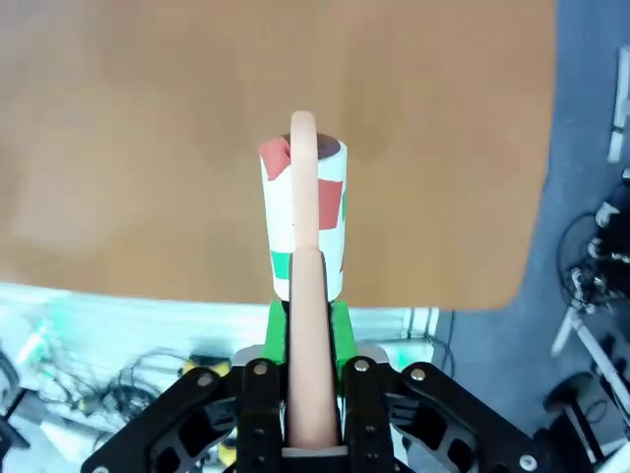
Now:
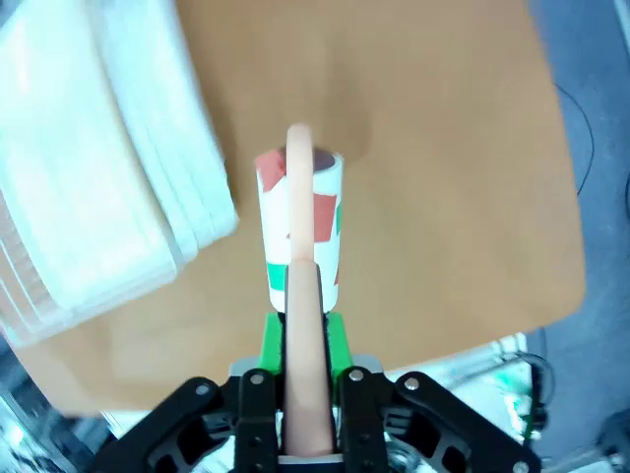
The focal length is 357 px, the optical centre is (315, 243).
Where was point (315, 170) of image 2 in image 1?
moved
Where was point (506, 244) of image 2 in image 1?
[458, 211]
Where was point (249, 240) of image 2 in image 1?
[204, 117]
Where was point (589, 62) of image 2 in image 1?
[572, 109]
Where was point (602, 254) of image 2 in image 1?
[520, 285]
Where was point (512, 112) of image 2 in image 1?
[507, 91]
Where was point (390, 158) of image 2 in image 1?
[379, 83]
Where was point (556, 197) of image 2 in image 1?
[519, 185]
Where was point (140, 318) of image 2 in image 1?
[56, 177]
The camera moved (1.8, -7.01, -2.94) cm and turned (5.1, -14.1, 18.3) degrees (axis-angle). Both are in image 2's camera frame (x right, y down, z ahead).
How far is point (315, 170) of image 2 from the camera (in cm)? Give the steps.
Same point in image 1: it moved, so can't triangulate
Depth by eye ~ 17.2 cm
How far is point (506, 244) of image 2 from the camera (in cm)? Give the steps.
Same point in image 1: (458, 211)
Lens distortion: too large to triangulate
Depth by eye ~ 36.7 cm
